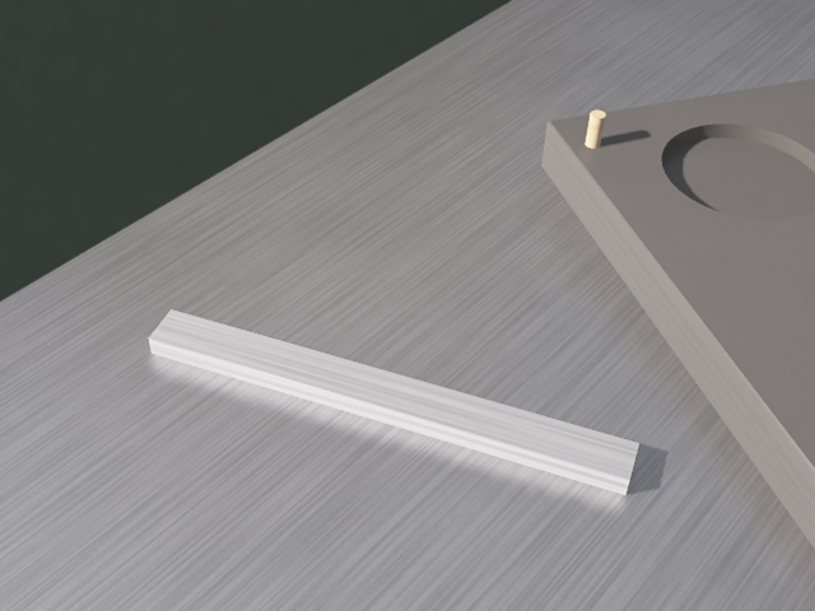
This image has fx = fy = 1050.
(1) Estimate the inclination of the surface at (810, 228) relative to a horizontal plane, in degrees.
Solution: about 0°
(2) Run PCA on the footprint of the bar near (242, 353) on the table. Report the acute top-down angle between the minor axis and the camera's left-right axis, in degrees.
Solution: about 72°
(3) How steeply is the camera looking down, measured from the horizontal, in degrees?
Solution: about 43°
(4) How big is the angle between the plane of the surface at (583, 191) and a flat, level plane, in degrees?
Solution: about 90°
